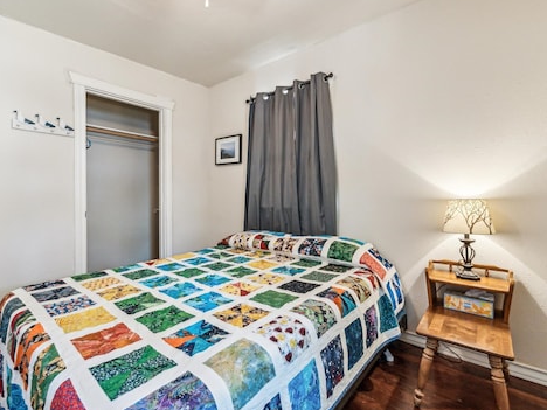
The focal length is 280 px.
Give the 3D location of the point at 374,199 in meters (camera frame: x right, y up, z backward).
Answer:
(0.83, 0.05, -2.42)

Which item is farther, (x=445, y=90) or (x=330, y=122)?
(x=330, y=122)

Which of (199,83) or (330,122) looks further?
(199,83)

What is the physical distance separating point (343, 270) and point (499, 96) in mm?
1523

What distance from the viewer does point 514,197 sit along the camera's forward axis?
6.23 feet

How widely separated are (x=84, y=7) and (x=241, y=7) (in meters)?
1.19

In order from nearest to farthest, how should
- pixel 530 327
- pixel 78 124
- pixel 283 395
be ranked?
pixel 283 395, pixel 530 327, pixel 78 124

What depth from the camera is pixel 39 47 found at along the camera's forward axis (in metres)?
2.20

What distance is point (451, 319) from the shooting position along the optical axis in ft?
5.78

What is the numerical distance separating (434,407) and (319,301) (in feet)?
2.91

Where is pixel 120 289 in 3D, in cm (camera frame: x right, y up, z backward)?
(-89, -49, -152)

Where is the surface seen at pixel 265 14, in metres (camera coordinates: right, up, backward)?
(-0.08, 1.50, -2.21)

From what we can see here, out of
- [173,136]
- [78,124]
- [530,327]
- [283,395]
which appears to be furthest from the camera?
[173,136]

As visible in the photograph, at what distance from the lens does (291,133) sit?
9.28 ft

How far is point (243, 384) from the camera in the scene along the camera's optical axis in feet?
2.88

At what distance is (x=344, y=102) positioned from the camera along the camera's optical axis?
8.40 feet

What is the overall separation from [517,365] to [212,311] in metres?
2.01

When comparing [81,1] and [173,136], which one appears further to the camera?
[173,136]

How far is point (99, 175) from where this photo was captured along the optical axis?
3.39 metres

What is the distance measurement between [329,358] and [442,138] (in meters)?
1.74

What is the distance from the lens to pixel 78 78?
7.90 feet

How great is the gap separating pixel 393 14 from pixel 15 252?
11.8 feet

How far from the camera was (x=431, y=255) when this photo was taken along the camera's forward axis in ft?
7.11
